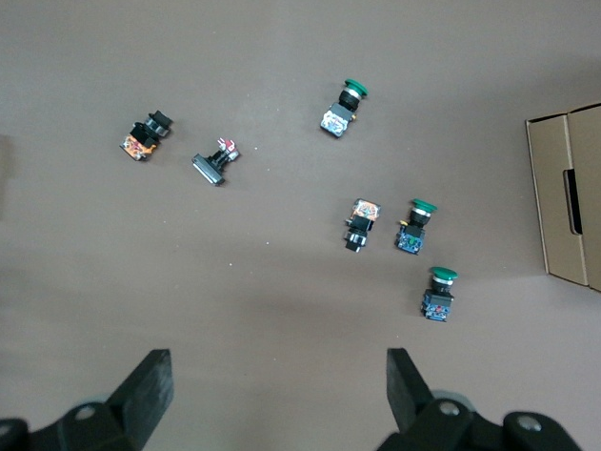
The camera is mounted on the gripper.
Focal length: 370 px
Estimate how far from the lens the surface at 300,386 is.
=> about 602 mm
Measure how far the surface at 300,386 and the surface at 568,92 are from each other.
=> about 614 mm
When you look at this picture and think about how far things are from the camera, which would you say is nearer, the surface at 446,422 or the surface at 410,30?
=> the surface at 446,422
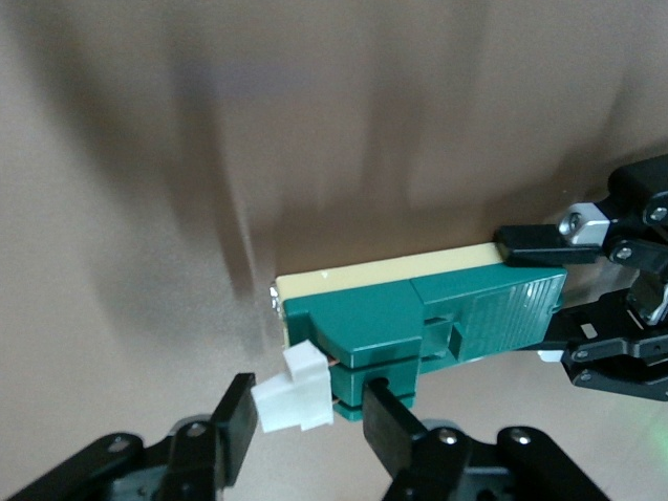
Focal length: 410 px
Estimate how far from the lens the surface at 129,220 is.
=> about 142 mm
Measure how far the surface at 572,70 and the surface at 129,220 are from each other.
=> about 171 mm
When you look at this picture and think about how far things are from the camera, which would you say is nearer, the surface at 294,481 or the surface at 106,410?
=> the surface at 106,410
